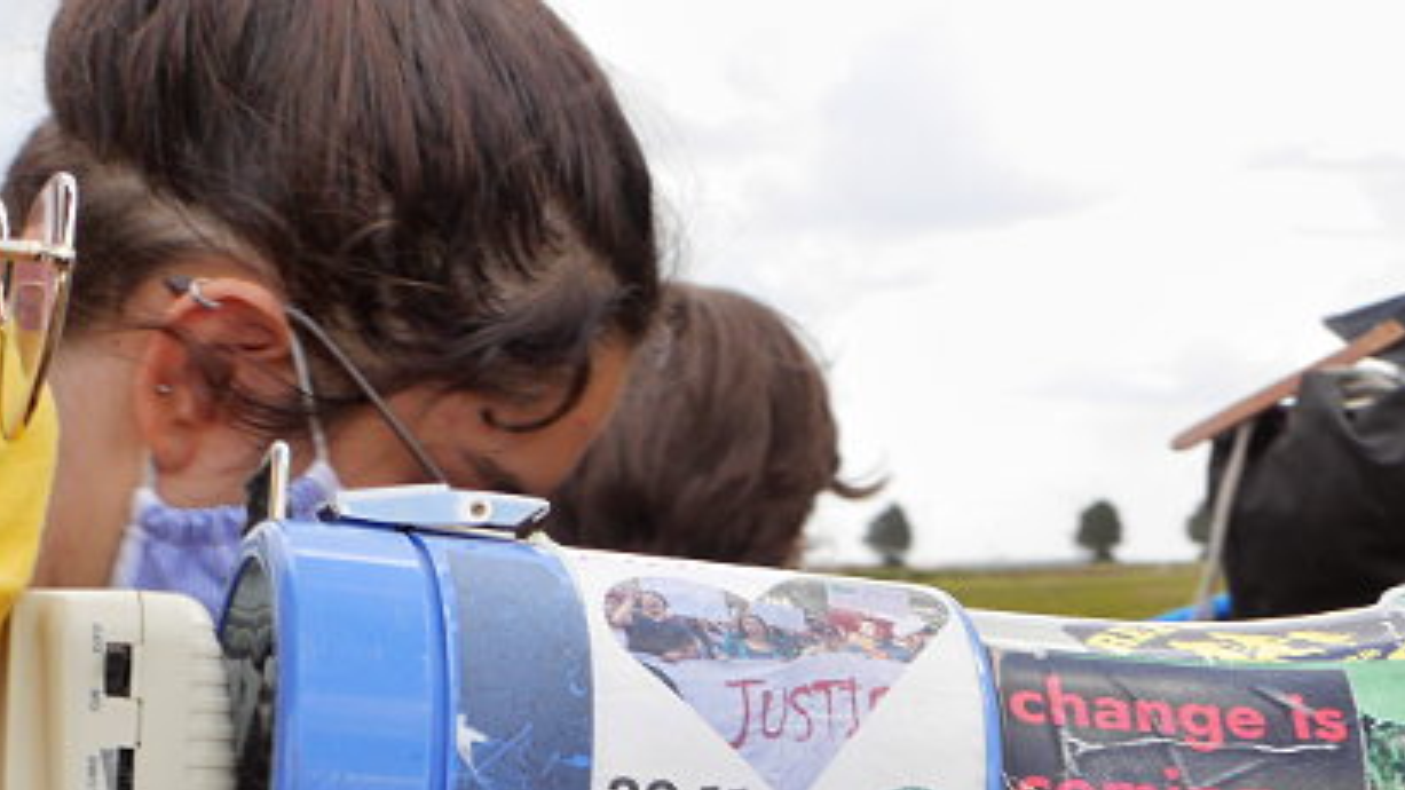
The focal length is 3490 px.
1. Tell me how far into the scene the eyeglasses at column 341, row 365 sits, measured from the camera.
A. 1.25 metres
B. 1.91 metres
A
